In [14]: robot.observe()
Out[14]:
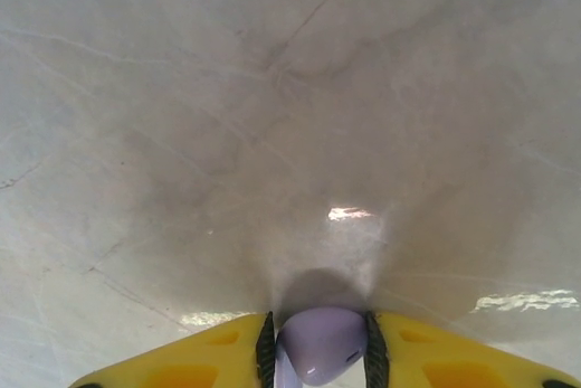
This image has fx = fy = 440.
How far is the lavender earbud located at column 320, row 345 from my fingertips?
Roughly 0.5 cm.
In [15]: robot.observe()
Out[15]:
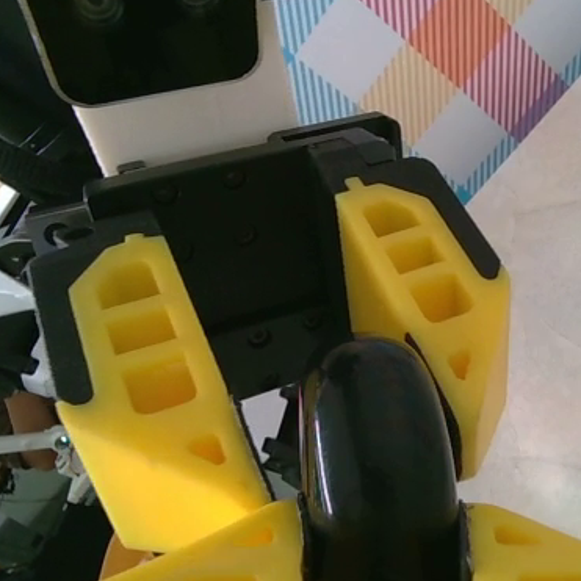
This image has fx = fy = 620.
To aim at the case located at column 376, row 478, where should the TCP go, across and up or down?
Shift 0.1 cm left and 2.0 cm up.
